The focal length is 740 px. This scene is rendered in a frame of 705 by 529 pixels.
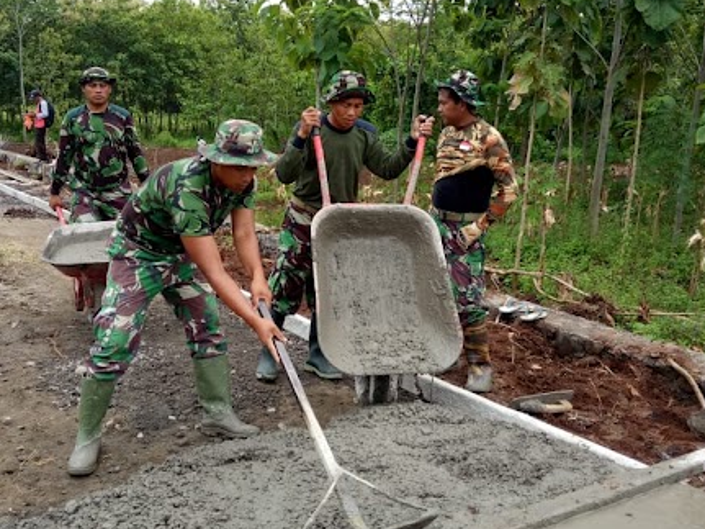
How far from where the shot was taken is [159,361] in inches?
181

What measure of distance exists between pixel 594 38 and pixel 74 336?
207 inches

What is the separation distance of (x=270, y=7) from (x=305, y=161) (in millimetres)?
3770

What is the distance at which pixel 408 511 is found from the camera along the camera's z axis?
268 centimetres

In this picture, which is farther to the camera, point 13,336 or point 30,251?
point 30,251

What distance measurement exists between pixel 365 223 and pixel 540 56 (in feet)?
10.8

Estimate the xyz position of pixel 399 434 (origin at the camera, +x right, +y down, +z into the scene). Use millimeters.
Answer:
(214, 767, 3374)

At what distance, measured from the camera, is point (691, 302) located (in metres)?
5.85

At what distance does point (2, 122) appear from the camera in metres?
25.5

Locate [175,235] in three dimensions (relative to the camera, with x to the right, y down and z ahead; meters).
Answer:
(-0.79, -0.13, 3.29)

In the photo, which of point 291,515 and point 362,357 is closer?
point 291,515

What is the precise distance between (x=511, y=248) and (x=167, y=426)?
449cm

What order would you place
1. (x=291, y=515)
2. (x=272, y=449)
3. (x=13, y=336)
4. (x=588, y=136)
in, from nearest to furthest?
1. (x=291, y=515)
2. (x=272, y=449)
3. (x=13, y=336)
4. (x=588, y=136)

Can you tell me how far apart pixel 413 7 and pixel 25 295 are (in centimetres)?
449

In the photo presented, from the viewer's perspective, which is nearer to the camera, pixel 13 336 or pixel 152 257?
pixel 152 257

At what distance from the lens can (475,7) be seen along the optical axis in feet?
28.8

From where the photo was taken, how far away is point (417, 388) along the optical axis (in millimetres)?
4136

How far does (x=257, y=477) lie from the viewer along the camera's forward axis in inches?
118

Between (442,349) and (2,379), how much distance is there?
258 centimetres

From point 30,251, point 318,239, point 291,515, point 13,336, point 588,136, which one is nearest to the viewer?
point 291,515

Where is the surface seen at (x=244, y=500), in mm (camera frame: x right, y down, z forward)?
(-408, 888, 2814)

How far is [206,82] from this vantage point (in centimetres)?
1749

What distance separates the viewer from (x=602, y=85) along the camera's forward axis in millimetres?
9097
